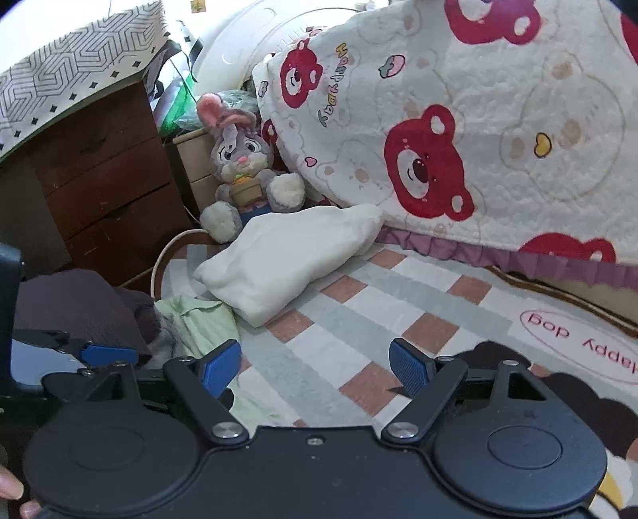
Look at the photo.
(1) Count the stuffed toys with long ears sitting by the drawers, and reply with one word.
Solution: One
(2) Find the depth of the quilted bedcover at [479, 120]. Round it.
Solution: roughly 40 centimetres
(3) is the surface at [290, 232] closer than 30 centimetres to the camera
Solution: no
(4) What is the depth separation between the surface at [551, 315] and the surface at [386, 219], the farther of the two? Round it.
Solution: roughly 30 centimetres
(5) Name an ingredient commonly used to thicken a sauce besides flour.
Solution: Cornstarch
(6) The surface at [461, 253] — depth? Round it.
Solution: roughly 55 centimetres
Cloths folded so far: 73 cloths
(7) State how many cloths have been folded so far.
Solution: 73 cloths
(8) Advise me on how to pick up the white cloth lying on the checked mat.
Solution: Pinch a fold gently and lift slowly.
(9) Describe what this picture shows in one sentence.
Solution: A black gripper with blue tips faces a checked mat with a white cloth on it, with a plush rabbit, brown drawers and a bear-patterned quilt behind.
